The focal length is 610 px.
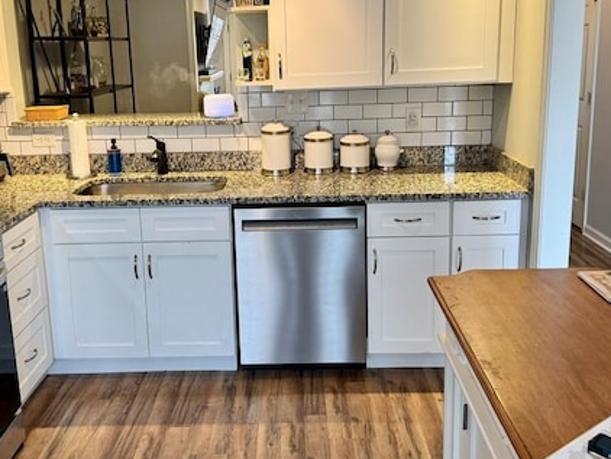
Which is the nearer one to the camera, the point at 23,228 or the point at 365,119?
the point at 23,228

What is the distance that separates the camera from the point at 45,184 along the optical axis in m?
3.12

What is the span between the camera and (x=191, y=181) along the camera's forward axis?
325cm

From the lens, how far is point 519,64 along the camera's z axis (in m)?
2.94

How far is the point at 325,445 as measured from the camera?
2562mm

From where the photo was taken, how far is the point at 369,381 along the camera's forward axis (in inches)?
119

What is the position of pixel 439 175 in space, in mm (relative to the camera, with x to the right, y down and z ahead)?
(680, -277, 3149)

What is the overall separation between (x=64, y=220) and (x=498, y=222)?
2029 millimetres

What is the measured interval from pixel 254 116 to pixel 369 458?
5.94 feet

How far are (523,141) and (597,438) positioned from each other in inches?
82.8

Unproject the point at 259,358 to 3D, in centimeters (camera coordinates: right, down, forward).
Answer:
(-23, 62, 303)

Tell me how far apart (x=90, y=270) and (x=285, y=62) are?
1386 mm

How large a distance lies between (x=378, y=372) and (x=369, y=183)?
3.07 feet

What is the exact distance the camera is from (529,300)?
1.66 m

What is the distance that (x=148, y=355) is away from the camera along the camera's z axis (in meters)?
3.03

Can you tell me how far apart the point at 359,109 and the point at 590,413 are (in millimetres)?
2361

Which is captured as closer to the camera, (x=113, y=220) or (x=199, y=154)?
(x=113, y=220)

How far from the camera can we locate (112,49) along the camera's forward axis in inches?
203

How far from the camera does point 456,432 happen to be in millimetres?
1723

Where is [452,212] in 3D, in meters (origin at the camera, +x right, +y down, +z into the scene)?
(0.67, -0.08, 2.86)

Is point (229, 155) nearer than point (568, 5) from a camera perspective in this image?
No
